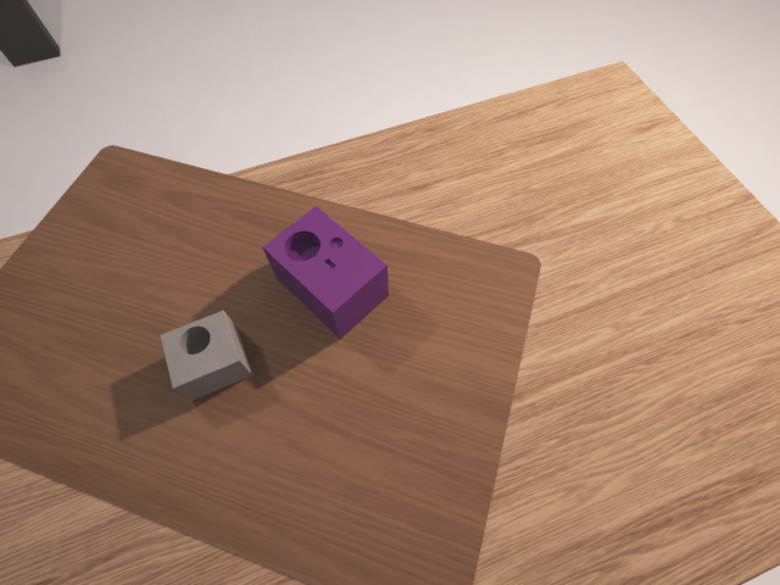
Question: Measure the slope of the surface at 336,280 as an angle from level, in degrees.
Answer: ~0°

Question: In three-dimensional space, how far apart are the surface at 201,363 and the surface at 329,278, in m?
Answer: ~0.143 m

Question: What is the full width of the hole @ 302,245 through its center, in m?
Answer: ~0.036 m

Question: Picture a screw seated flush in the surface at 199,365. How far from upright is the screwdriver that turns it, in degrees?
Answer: ~0°

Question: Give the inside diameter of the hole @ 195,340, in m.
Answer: ~0.029 m

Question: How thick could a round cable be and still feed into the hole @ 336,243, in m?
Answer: ~0.014 m

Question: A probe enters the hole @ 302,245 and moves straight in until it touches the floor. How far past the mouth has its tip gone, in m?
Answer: ~0.016 m

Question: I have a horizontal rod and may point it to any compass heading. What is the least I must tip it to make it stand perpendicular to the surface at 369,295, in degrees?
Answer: ~0°

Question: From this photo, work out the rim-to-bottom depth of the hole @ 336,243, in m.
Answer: ~0.004 m

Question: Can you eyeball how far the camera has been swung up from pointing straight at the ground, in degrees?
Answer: ~28°

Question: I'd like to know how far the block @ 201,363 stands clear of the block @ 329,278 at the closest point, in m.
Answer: ~0.068 m

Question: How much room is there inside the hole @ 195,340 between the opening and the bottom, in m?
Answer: ~0.020 m

